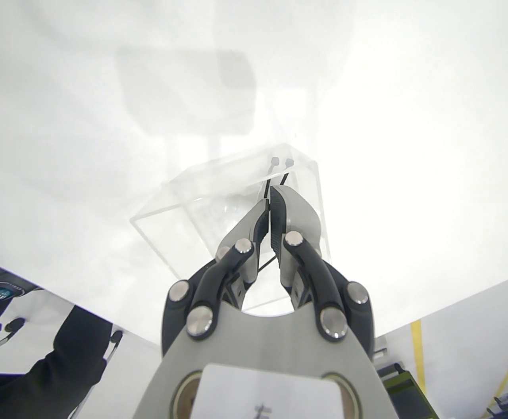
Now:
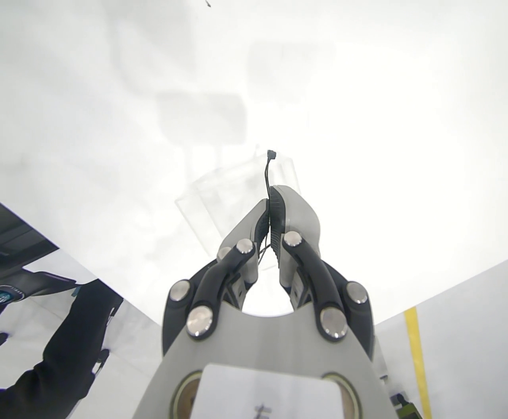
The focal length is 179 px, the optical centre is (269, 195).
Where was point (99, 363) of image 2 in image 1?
[113, 344]
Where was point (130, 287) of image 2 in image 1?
[113, 308]
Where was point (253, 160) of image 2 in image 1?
[258, 151]
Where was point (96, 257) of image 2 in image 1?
[64, 279]
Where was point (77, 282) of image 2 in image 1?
hidden
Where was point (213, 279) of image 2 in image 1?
on the gripper
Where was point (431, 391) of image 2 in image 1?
[427, 361]
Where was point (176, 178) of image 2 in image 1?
[151, 180]
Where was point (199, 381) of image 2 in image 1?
on the gripper
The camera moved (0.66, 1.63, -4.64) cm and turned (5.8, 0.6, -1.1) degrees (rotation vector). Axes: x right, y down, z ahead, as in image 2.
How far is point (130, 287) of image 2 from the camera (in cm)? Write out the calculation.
Match in image 1: (113, 308)
Lens distortion: small
Corrected for the turn = (113, 308) rotated by (-5.8, -0.6, 1.1) degrees = (95, 333)
Shift in y = 333 - 287 = 46 px
Pixels from centre = 333 - 195 = 138 px
Depth = (focal length * move down - pixels from centre * move ahead) / shift = (179 * 1.63 - 138 * (-4.64)) / 46 = (291.77 - (-640.32)) / 46 = 932.09 / 46 = 20.3 cm
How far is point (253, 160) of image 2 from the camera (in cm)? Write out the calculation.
Match in image 1: (258, 151)
Lens distortion: small
Corrected for the turn = (258, 151) rotated by (-5.8, -0.6, 1.1) degrees = (257, 170)
Shift in y = 170 - 160 = 10 px
Pixels from centre = 170 - 195 = -25 px
Depth = (focal length * move down - pixels from centre * move ahead) / shift = (179 * 1.63 - (-25) * (-4.64)) / 10 = (291.77 - 116) / 10 = 175.77 / 10 = 17.6 cm
